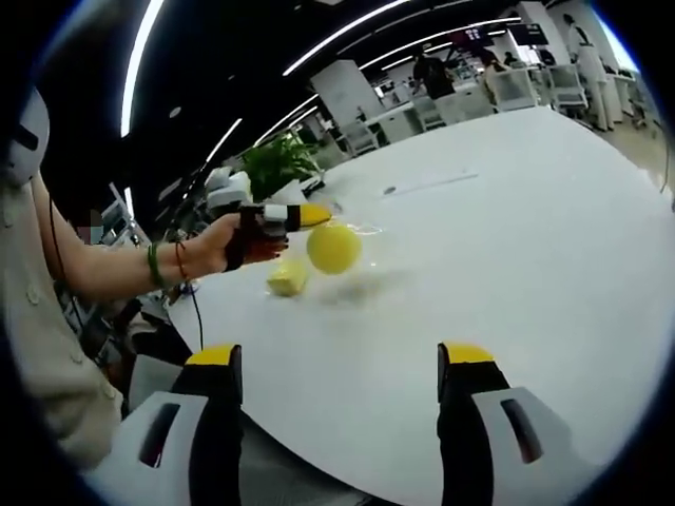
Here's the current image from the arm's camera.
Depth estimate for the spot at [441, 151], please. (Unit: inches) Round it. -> Roughly 25 in from the viewpoint.
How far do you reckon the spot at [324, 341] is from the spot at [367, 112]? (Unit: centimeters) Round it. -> About 573 cm apart.
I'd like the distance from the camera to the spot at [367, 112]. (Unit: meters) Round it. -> Estimated at 4.74 m.
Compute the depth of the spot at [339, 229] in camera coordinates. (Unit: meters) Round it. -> I'd estimate 0.33 m.
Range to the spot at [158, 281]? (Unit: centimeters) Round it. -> It's about 23 cm away.
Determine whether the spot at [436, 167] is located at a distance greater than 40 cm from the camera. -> Yes.
